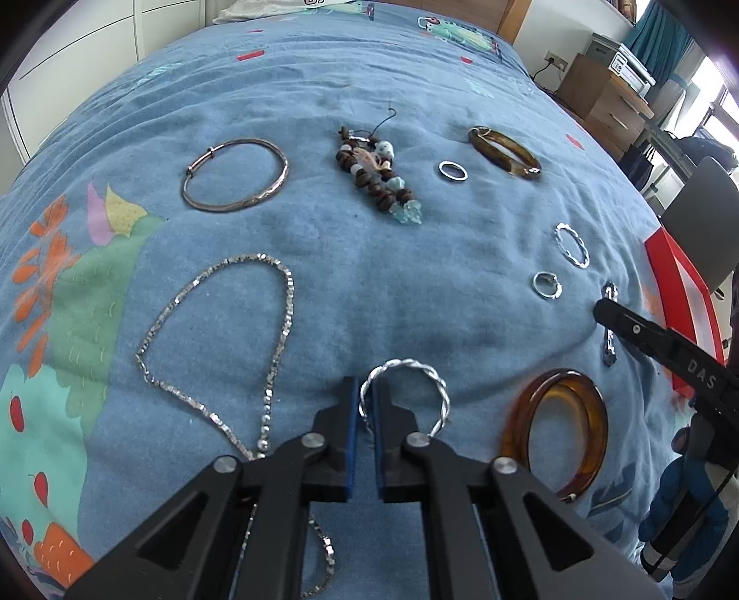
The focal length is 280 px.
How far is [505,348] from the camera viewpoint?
0.126 metres

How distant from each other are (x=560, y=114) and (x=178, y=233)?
82.1cm

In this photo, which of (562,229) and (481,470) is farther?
(562,229)

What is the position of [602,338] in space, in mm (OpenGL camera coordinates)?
(159, -18, -140)

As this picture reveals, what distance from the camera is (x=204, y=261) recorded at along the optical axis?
4.72 inches

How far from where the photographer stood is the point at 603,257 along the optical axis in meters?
0.172

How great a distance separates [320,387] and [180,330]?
67mm

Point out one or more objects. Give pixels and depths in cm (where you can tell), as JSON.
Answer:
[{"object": "amber bangle", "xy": [554, 429]}, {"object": "blue bedspread", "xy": [369, 286], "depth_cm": 12.9}, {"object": "silver chain necklace", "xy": [216, 346]}, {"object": "twisted silver bangle", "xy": [410, 393]}]

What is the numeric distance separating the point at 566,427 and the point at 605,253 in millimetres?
161

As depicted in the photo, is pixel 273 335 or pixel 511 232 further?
pixel 511 232

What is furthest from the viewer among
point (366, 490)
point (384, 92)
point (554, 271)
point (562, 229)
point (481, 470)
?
point (384, 92)

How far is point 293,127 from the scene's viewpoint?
169 mm

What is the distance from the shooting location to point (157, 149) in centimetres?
14.3

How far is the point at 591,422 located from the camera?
11.5 cm

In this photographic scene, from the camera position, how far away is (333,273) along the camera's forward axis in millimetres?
128

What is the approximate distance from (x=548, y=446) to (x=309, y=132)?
24.2 centimetres

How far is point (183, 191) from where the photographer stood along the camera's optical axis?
13.5cm

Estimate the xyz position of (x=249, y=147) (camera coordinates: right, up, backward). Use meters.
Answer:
(-0.079, 0.110, -0.156)
